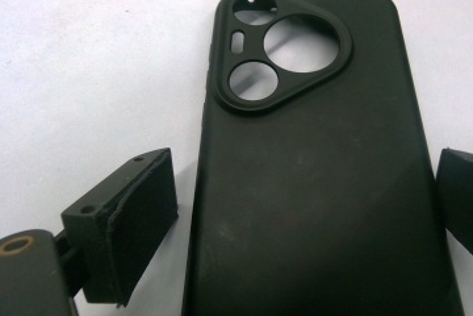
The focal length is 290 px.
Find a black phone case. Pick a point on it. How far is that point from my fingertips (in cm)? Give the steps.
Where the fingertips would meet: pixel (298, 163), depth: about 11.2 cm
Black phone case: pixel (318, 233), depth: about 8.3 cm
Forward = object depth - fingertip depth = 8.3 - 11.2 = -2.9 cm
Right of the fingertips: about 0.3 cm
Down from the fingertips: about 2.0 cm
Distance = sqrt(forward^2 + right^2 + down^2) = sqrt((-2.9)^2 + 0.3^2 + 2.0^2) = 3.5 cm
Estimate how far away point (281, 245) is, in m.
0.078
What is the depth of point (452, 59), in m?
0.124
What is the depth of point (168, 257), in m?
0.088
